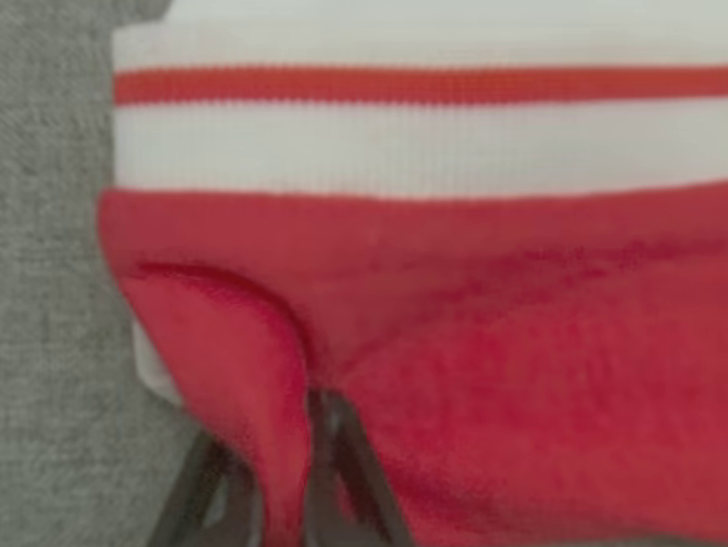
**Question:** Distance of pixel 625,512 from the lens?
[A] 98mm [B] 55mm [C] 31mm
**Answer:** A

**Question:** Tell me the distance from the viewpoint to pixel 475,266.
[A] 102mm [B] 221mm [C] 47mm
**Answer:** A

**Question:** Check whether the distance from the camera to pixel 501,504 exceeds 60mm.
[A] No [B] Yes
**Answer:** B

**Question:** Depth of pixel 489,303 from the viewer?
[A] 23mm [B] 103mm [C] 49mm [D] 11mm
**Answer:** B

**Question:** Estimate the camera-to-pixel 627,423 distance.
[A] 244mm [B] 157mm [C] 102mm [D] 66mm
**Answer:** C

